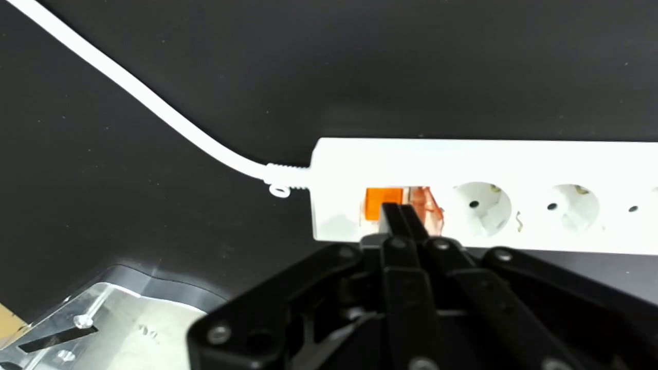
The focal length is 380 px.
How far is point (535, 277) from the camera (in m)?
0.11
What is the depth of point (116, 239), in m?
0.29
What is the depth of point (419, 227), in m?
0.14
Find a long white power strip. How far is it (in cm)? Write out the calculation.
Position in the image: (549, 196)
Edge pixels: (483, 246), (485, 140)
Size in the image = √((485 - 483)² + (246 - 140)²) = 106 px
Real size ≈ 5.9 cm
Distance = focal length × real size / size in the image = 380 × 5.9 / 106 = 21.2 cm
